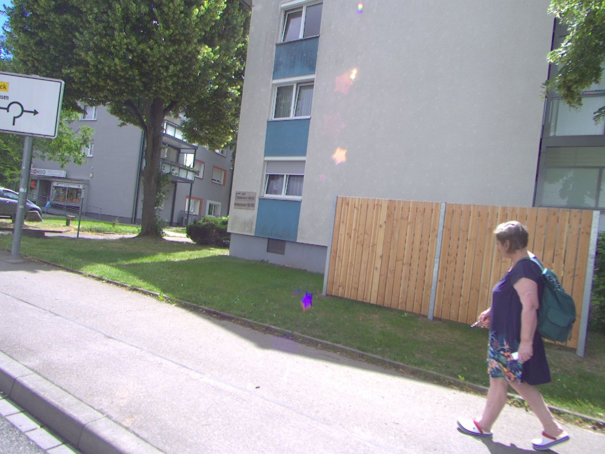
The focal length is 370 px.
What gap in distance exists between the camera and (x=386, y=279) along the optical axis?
6.72 meters

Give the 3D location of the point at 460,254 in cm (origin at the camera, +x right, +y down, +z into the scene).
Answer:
(261, 43, 608)

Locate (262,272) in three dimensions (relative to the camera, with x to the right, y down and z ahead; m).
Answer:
(-1.02, 1.14, 9.62)

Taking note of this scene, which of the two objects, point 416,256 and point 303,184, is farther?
point 303,184

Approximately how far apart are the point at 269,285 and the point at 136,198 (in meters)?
23.2

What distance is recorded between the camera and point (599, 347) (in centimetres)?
572

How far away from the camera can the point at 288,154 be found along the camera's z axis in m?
12.7

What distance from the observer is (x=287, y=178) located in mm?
12989

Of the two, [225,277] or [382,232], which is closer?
[382,232]

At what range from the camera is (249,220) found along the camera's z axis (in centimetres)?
1340

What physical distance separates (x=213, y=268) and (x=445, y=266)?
5.89 metres

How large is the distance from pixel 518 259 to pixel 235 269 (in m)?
7.84

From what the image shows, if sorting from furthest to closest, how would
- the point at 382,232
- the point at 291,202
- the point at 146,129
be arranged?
the point at 146,129 → the point at 291,202 → the point at 382,232

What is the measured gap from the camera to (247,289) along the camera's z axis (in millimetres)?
7372

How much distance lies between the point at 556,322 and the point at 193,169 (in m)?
30.0

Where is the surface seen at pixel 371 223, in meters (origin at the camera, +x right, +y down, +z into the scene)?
(1.30, -0.06, 6.97)

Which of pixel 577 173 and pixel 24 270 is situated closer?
pixel 24 270

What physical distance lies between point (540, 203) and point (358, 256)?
523cm

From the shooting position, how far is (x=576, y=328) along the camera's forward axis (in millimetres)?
2603

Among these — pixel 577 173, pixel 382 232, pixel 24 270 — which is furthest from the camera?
pixel 577 173

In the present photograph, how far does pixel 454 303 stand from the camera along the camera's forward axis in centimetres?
608

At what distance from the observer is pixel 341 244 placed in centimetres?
727

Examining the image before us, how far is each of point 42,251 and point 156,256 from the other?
282cm
